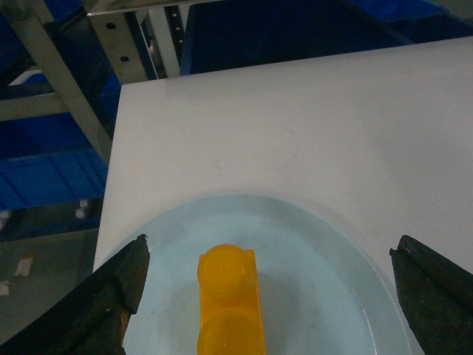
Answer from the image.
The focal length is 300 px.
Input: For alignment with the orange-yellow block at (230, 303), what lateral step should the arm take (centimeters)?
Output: Roughly 1.4 cm left.
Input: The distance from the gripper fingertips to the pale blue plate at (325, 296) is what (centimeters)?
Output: Close to 10.4 cm.
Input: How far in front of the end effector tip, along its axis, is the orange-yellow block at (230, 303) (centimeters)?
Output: Roughly 1.6 cm.
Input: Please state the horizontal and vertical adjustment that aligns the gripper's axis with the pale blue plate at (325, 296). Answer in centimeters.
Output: It's 4.3 cm right and 8.2 cm down.
